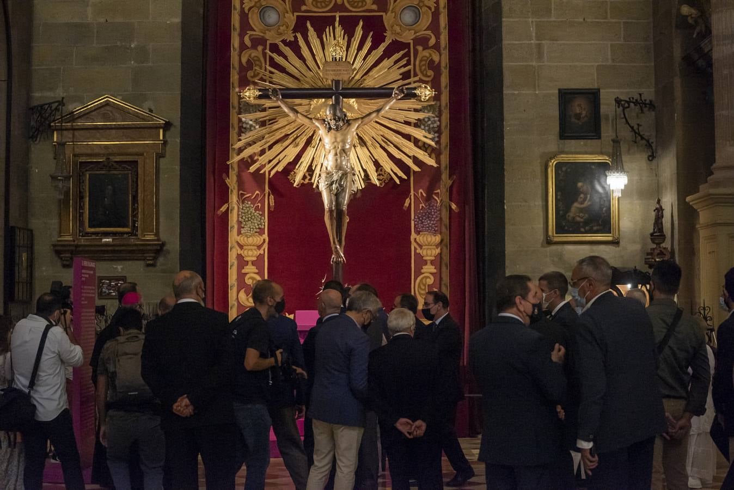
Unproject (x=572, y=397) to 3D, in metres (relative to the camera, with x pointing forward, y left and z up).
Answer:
(4.83, -0.99, -0.74)

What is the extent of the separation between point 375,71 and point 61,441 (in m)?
6.75

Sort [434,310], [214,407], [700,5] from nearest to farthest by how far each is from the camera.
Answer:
[214,407] < [434,310] < [700,5]

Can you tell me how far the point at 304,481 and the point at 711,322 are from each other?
507cm

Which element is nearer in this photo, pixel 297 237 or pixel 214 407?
pixel 214 407

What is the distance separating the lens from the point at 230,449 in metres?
5.43

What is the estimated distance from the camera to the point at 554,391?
4.57 m

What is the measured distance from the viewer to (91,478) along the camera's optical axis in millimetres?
7344

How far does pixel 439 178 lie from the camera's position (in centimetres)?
1189

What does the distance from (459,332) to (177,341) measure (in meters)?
2.49

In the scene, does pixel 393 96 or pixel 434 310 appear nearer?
pixel 434 310

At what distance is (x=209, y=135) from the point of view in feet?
38.4

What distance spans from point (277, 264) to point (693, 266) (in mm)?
4759

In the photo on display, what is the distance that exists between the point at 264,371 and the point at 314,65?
6581 mm

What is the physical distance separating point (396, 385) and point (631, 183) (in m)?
6.72

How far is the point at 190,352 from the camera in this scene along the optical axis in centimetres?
532

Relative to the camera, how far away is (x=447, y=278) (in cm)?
1177

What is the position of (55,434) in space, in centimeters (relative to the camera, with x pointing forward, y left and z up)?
(616, 192, -117)

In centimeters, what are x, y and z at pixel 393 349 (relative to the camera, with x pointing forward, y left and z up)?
(554, -15, -58)

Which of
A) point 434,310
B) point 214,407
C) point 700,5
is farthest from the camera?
point 700,5

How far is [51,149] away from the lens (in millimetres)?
11531

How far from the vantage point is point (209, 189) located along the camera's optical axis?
38.3 ft
